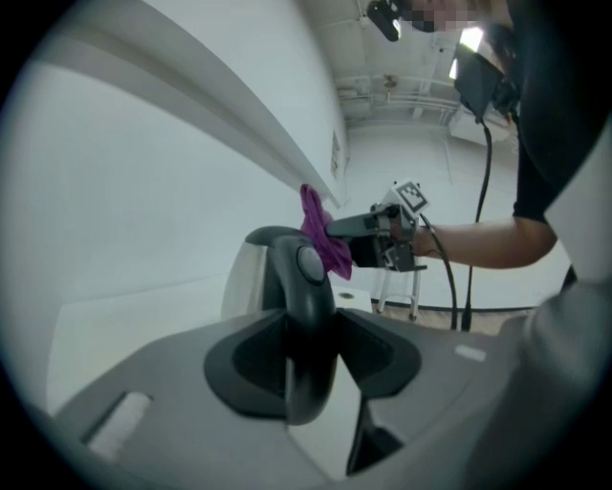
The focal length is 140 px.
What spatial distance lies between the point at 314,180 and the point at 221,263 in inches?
36.70

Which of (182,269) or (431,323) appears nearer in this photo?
(182,269)

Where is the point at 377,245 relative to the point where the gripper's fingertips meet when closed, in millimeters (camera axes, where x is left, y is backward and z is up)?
(-117, -128, 47)

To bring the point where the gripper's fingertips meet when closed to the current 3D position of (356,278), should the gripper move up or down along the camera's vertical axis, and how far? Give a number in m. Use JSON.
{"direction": "down", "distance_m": 0.481}

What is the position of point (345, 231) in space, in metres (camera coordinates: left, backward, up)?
(-0.062, -0.219, 0.016)

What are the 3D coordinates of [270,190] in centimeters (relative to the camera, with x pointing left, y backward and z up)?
(20.2, -78.1, 28.8)

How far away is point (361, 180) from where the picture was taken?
6.297 feet

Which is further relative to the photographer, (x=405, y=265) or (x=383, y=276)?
(x=383, y=276)

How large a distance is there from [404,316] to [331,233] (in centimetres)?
209.2

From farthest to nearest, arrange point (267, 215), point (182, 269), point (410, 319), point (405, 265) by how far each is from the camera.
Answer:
point (410, 319)
point (267, 215)
point (182, 269)
point (405, 265)

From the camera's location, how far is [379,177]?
182.5cm

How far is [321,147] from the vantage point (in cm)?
99.4

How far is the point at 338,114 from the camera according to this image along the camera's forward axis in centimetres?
136.7

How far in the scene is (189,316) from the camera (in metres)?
0.390

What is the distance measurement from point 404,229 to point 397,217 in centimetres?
2.6

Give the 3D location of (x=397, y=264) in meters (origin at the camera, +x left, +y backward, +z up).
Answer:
(-0.152, -0.216, -0.038)

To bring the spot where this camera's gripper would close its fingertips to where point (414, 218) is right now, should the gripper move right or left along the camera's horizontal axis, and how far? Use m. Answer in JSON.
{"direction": "right", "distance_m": 0.170}

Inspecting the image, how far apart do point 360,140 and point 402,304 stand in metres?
2.550

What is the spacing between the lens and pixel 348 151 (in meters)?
1.965

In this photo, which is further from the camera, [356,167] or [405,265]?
[356,167]

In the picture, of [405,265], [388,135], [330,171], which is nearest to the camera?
[405,265]

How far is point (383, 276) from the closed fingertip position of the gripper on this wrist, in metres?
2.071

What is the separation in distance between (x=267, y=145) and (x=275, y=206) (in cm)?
34.4

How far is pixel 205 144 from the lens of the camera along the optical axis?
38.4 cm

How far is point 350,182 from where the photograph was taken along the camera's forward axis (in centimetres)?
197.8

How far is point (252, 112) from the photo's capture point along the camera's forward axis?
0.428 metres

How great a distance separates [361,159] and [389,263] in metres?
2.208
